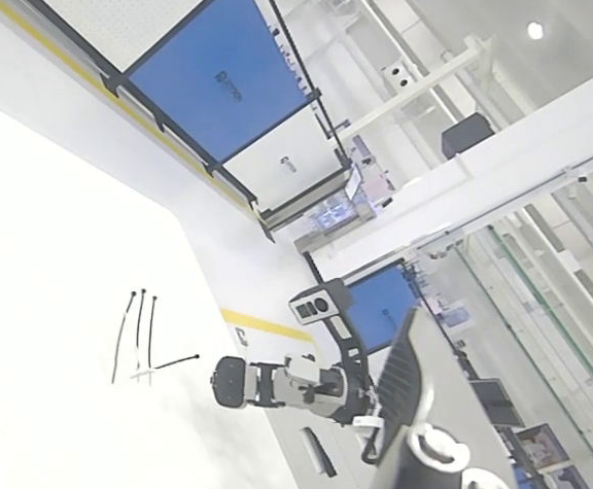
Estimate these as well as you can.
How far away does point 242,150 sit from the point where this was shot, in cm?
272.1 centimeters
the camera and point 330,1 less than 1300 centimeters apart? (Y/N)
Y
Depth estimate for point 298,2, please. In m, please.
5.057 meters
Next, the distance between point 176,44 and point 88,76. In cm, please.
44.4 centimeters
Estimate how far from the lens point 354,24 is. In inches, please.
198.8 inches
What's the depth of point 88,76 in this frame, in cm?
207.7 centimeters
